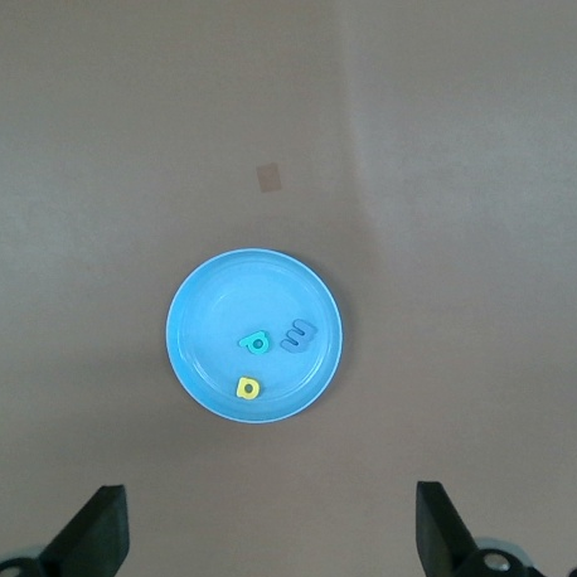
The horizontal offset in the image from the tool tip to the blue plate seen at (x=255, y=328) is 4.8 centimetres left.
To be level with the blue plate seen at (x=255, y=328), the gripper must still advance 40.1 centimetres.
